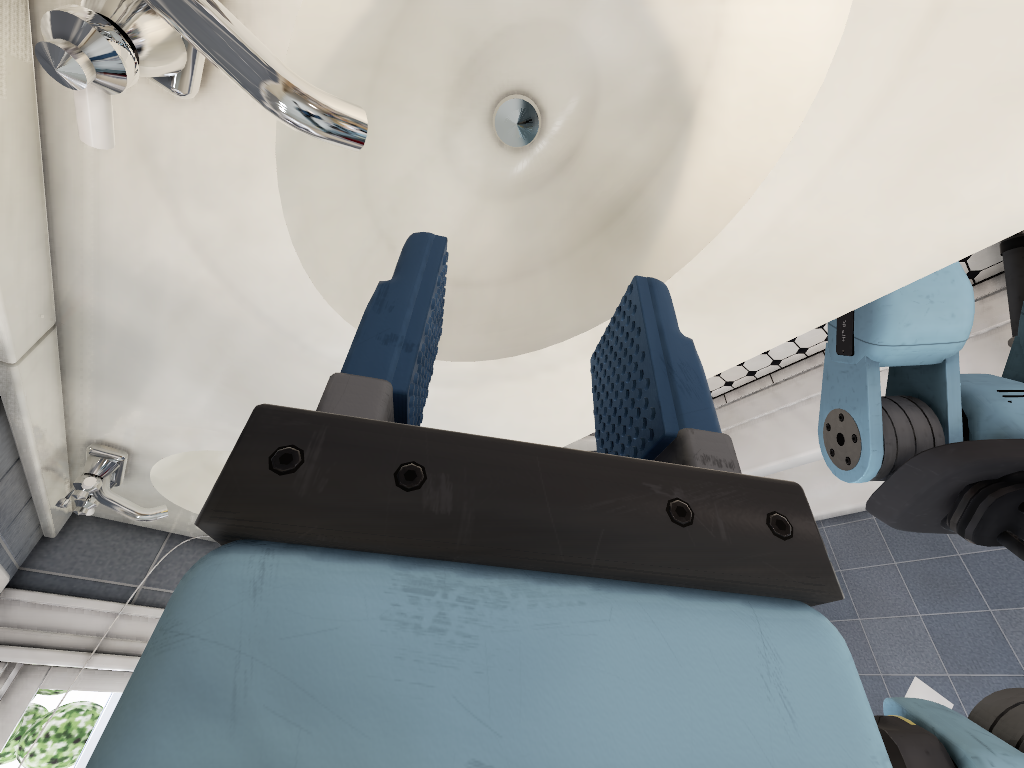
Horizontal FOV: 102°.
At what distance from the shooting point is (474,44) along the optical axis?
0.331 metres

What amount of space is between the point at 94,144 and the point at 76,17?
58 millimetres

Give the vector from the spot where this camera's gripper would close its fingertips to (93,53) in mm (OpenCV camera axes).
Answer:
(-195, -126, 60)

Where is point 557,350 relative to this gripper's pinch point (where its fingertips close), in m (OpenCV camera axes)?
(0.042, -0.011, 0.306)

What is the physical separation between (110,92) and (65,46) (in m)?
0.025

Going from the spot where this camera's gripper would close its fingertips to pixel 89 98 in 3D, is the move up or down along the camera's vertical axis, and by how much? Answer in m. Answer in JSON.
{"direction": "up", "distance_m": 0.115}

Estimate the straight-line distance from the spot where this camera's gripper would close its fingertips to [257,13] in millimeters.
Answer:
251

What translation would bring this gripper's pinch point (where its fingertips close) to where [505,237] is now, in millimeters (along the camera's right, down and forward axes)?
(-12, -133, 320)

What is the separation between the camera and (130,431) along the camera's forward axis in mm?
629

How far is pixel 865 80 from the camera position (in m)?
0.238

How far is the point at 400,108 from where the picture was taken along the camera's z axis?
35.0 cm

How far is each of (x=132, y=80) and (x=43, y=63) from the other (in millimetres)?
31

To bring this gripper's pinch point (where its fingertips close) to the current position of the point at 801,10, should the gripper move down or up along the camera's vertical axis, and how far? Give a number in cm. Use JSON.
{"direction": "up", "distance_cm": 18.4}

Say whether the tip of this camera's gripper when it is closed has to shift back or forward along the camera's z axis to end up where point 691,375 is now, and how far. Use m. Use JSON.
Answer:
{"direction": "back", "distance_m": 0.033}

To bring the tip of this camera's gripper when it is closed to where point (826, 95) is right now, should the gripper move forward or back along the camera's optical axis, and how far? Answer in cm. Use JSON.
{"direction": "forward", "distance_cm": 11.7}

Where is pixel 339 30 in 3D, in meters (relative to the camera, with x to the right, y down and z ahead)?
(-0.106, -0.218, 0.258)

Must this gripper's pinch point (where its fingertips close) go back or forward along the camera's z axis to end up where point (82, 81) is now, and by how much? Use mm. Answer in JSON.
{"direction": "forward", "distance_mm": 60}

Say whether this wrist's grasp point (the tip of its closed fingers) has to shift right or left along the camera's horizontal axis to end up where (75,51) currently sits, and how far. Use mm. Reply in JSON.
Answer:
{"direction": "left", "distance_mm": 198}

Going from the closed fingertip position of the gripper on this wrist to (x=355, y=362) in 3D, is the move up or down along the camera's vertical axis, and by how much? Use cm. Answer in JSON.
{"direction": "down", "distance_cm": 2.0}

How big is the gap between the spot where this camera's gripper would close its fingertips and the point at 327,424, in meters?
0.079
